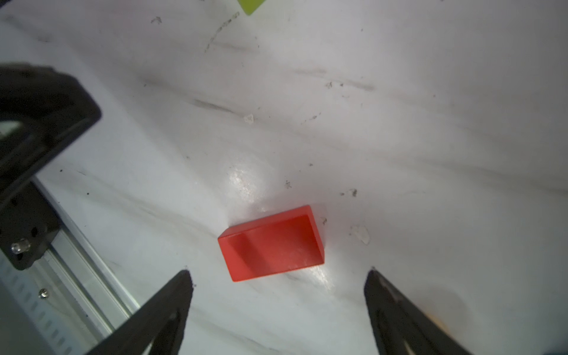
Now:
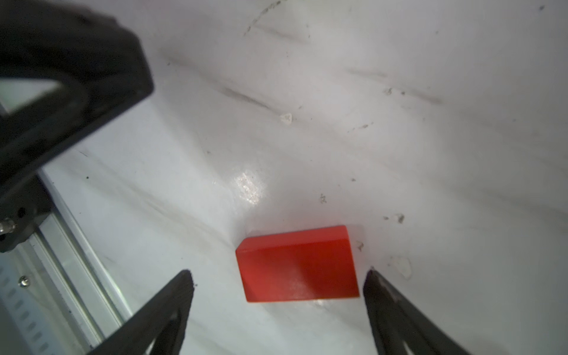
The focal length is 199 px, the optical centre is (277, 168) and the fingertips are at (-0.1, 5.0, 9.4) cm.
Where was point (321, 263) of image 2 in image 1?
[289, 238]
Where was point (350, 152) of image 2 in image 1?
[305, 141]
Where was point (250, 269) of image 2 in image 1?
[232, 252]
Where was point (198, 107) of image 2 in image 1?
[174, 119]
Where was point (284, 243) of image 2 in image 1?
[257, 226]
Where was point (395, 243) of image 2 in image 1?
[352, 214]
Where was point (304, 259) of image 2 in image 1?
[275, 237]
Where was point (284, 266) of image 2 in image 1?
[260, 246]
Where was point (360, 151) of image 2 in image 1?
[313, 139]
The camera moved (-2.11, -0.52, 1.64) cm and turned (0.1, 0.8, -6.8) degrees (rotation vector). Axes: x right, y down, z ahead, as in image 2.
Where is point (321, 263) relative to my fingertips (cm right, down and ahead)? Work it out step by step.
Same point in image 1: (289, 238)
Lens distortion: small
Without the rotation = (289, 238) rotated by (-0.1, -0.8, 6.8) degrees = (278, 239)
Parallax in x = 278 - 321 = -43 px
Pixels from centre = 278 - 277 = 1 px
Depth = (focal length * move right - pixels from centre * move ahead) / parallax = (199 * (-2.11) - 1 * 1.64) / (-43) = (-419.89 - 1.64) / (-43) = -421.53 / (-43) = 9.8 cm
Right of the camera ~ 2.1 cm
Down from the camera ~ 4.4 cm
From the fingertips = (right, down, depth) - fingertips = (2.1, 4.4, 9.8) - (-0.1, 5.0, 9.4) = (2.2, -0.6, 0.4) cm
Would closing now pinch that exact spot? maybe
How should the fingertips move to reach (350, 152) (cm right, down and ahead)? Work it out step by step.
Same point in image 1: (305, 141)
Lens distortion: small
Without the rotation = (305, 141) rotated by (-0.1, -0.8, 6.8) degrees = (305, 145)
Parallax in x = 305 - 350 = -45 px
Pixels from centre = 305 - 277 = 28 px
Depth = (focal length * move right - pixels from centre * move ahead) / parallax = (199 * (-2.11) - 28 * 1.64) / (-45) = (-419.89 - 45.92) / (-45) = -465.81 / (-45) = 10.4 cm
Right of the camera = (x - centre x) * depth / focal length = (350 - 277) * 10.4 / 199 = 3.8 cm
Down from the camera = (y - centre y) * depth / focal length = (152 - 168) * 10.4 / 199 = -0.8 cm
From the fingertips = (right, down, depth) - fingertips = (3.8, -0.8, 10.4) - (-0.1, 5.0, 9.4) = (3.9, -5.8, 1.0) cm
Would closing now pinch that exact spot? no
